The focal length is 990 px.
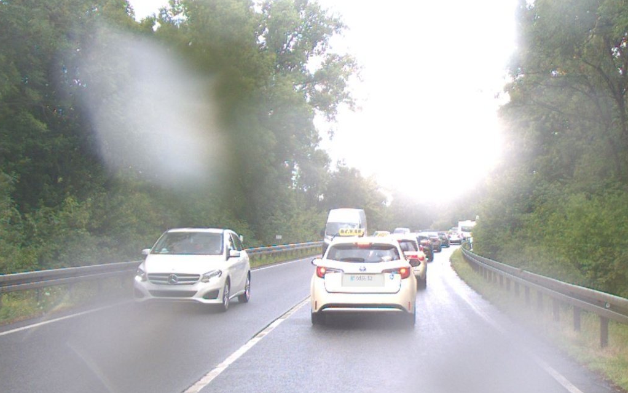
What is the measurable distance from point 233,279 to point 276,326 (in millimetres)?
3899

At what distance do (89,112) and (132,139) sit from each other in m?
1.69

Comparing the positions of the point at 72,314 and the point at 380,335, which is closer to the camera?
the point at 380,335

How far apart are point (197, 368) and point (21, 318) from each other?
7.58 metres

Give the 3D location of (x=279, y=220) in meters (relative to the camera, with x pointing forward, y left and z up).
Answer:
(70.82, 2.40, -1.64)

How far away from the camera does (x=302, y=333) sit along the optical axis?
15.5 m

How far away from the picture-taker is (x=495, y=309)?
20.0 metres

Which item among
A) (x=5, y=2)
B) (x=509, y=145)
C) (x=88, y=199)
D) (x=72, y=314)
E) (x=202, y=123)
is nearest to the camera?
(x=72, y=314)

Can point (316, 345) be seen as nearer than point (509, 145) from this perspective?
Yes

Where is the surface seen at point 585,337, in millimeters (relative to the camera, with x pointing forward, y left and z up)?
(13812, -3857, -1902)

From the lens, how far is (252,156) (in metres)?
55.3

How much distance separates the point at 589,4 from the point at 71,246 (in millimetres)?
17296

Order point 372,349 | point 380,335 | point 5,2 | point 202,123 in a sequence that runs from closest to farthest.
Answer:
point 372,349
point 380,335
point 5,2
point 202,123

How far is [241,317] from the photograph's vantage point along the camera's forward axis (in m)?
18.2

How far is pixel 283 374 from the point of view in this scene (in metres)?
10.9

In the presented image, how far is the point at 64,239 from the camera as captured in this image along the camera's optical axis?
1126 inches

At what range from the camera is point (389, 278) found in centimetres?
1564

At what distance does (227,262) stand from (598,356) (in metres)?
10.4

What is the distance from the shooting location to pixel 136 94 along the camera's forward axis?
3268 centimetres

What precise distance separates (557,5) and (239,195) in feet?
132

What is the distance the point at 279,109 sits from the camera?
60.0 metres

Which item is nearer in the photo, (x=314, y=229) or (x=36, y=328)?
(x=36, y=328)

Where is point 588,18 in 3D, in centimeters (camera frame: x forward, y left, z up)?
(1969, -551, 342)
